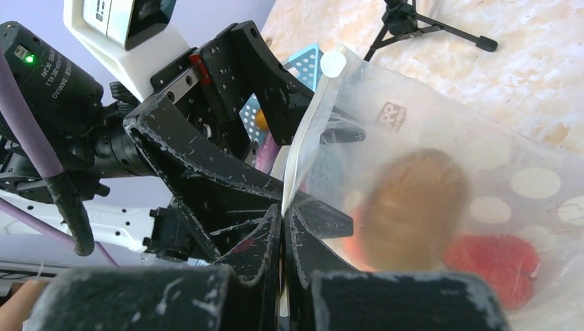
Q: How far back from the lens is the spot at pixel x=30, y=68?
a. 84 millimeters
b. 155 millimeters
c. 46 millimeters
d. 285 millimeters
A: b.
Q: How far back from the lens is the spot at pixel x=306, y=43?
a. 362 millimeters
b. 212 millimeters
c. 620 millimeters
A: c.
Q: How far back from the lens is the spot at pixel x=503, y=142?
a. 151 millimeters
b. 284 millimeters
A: b.
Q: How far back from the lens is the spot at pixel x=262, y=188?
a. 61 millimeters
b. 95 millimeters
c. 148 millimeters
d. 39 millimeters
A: c.
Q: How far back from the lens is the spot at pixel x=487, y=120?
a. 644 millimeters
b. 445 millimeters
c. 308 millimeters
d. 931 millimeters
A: c.
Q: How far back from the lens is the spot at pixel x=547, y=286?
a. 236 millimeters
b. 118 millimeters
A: a.
